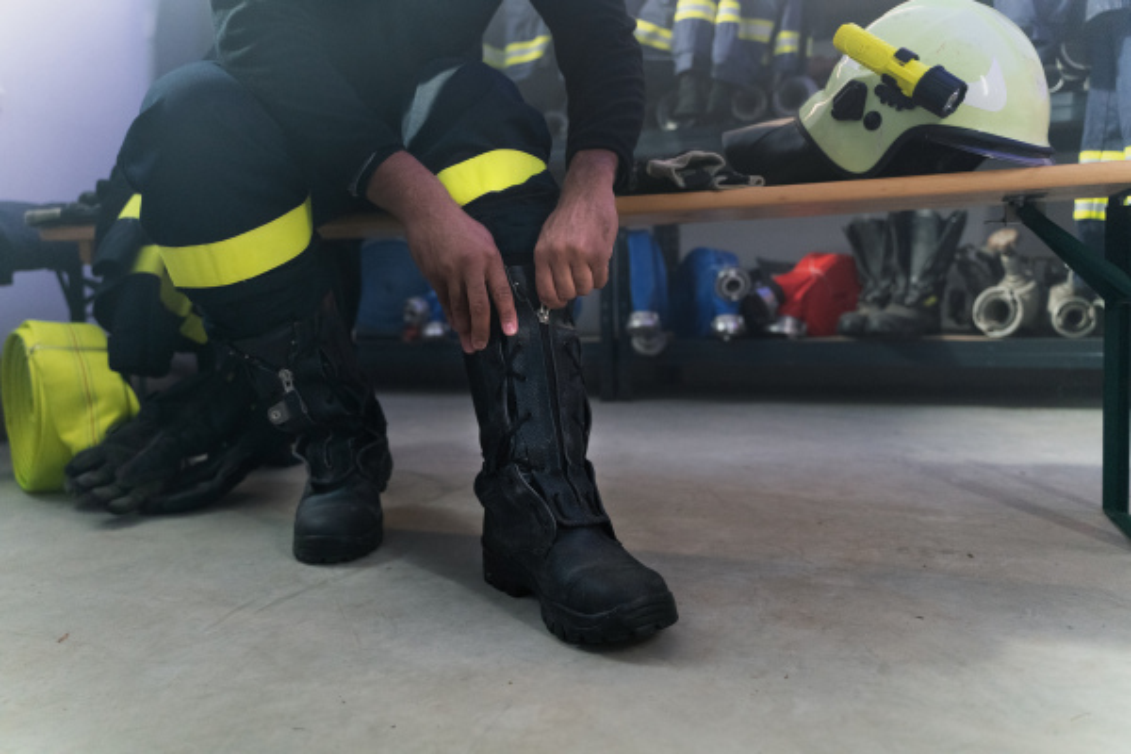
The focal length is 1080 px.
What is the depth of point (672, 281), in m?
2.65
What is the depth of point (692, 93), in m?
2.53
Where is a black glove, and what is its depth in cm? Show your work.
Pixel: (178, 447)
Edge pixels: (72, 494), (262, 411)
Size in the image = sqrt((262 - 72)**2 + (494 - 411)**2) = 207 px
Real size ~ 26.4 cm
Distance from the camera = focal length * real size / size in the image = 1080 * 26.4 / 207 = 137.7 cm
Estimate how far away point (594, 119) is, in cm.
105.0
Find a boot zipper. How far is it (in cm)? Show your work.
Pixel: (555, 393)
Edge pixels: (541, 306), (577, 500)
Size in the image = sqrt((577 - 541)**2 + (500 - 306)**2) = 197 px
Real size ~ 17.5 cm
Distance from the camera = focal length * real size / size in the image = 1080 * 17.5 / 197 = 95.9 cm
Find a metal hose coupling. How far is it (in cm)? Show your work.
Pixel: (1009, 293)
Edge pixels: (1003, 336), (1015, 230)
Size in the image = sqrt((1015 - 1003)**2 + (336 - 230)**2) = 107 px
Real size ~ 22.0 cm
Distance from the camera = focal length * real size / size in the image = 1080 * 22.0 / 107 = 222.1 cm
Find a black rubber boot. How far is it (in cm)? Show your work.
Pixel: (553, 487)
Edge pixels: (508, 272), (598, 641)
Size in the image = sqrt((598 - 508)**2 + (641 - 272)**2) = 380 px
Real size ~ 33.4 cm
Distance from the camera = focal length * real size / size in the image = 1080 * 33.4 / 380 = 94.9 cm
